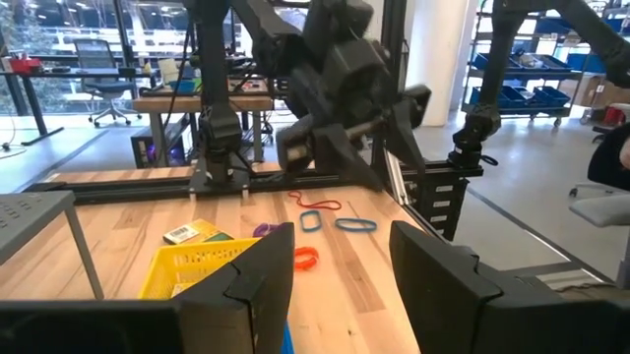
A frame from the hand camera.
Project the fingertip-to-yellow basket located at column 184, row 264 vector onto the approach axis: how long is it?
254 mm
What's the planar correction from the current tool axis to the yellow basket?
184 mm left / 189 mm down
